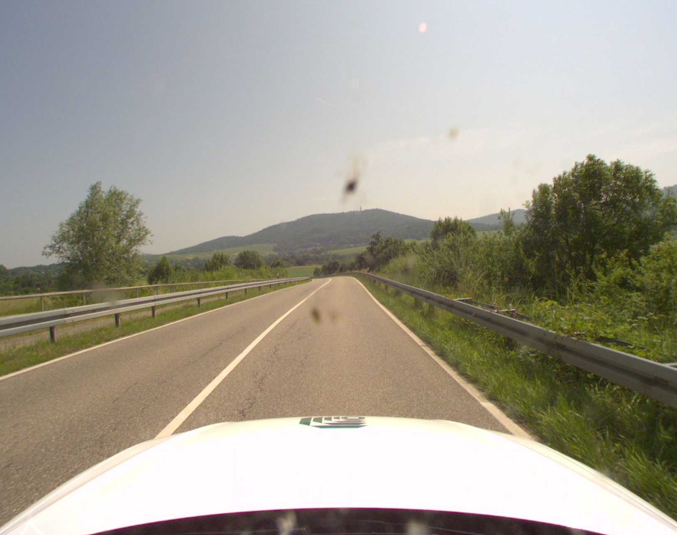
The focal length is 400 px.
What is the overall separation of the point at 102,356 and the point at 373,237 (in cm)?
5484

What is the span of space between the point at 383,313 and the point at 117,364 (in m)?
7.31

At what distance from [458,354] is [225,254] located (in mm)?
42628

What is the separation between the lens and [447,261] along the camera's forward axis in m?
17.0

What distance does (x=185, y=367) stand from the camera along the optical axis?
5723mm

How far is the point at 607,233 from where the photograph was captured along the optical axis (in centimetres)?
1198

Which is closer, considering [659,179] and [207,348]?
[207,348]

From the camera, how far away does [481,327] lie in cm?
678

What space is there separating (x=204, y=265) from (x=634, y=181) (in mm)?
41247

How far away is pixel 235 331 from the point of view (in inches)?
354

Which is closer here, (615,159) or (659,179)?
(659,179)

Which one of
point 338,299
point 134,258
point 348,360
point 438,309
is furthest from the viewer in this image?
point 134,258

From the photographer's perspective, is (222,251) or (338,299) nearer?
(338,299)

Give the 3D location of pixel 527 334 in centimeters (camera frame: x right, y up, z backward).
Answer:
(236, -83, -514)

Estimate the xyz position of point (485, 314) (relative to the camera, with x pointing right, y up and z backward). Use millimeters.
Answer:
(2289, -722, -6387)

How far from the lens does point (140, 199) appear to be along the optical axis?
27.6 metres

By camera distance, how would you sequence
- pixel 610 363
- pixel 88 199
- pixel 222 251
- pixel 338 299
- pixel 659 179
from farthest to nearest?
pixel 222 251
pixel 88 199
pixel 338 299
pixel 659 179
pixel 610 363

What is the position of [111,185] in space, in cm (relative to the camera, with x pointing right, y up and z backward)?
(-1534, 542, -2656)

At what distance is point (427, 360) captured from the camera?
19.9ft

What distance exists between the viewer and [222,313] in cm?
1312

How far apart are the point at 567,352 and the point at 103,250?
87.4 feet

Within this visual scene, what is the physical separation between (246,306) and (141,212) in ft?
55.5

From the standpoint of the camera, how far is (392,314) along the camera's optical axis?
449 inches
